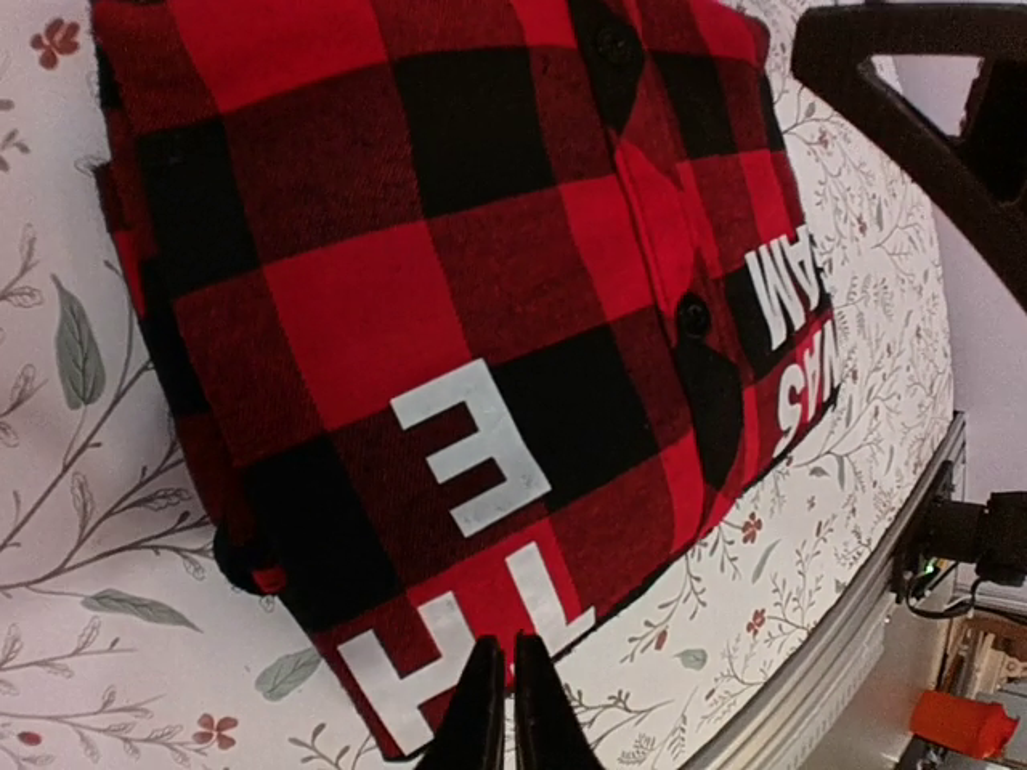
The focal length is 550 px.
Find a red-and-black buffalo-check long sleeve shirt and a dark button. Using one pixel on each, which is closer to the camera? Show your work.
Red-and-black buffalo-check long sleeve shirt: pixel (475, 279), depth ≈ 12.8 cm
Dark button: pixel (694, 313), depth ≈ 15.7 cm
Comparison: 12.8 < 15.7
Answer: red-and-black buffalo-check long sleeve shirt
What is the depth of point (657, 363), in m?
0.15
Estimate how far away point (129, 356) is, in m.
0.12
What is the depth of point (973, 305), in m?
0.49
